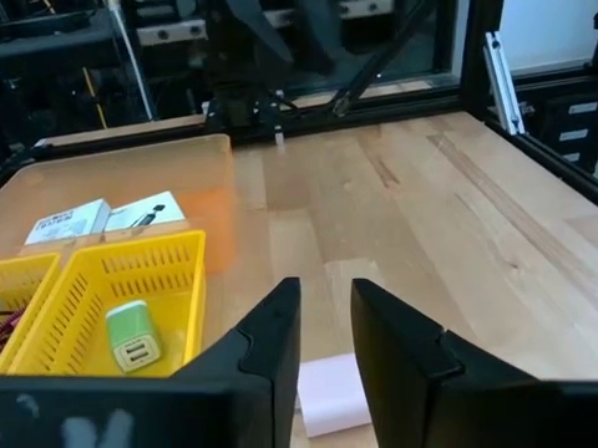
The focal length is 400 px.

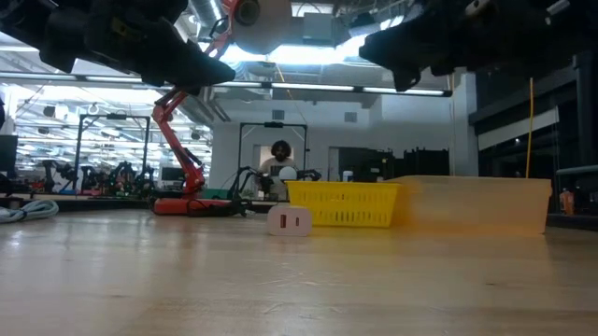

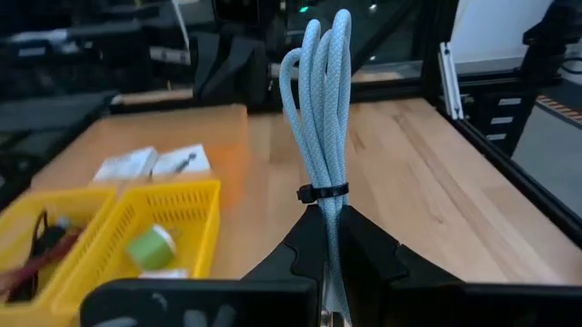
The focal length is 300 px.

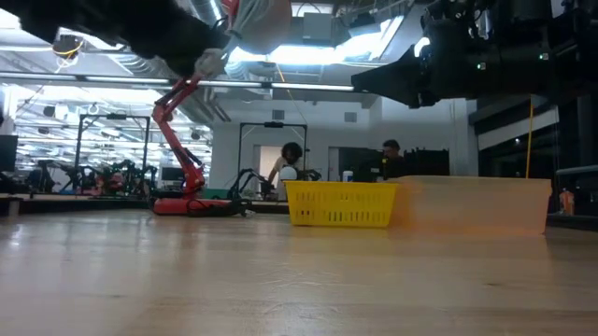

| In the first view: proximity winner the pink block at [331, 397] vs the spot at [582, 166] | pink block at [331, 397] |
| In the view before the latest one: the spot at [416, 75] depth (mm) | 649 |
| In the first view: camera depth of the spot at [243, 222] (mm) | 438 |
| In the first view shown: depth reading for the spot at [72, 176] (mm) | 483 |
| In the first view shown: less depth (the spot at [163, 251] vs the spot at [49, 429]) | spot at [49, 429] |
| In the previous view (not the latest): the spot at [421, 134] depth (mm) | 497 |
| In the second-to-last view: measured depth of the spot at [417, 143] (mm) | 476 |
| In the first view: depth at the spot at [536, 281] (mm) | 323 |
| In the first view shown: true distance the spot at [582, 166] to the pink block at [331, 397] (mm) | 691 |
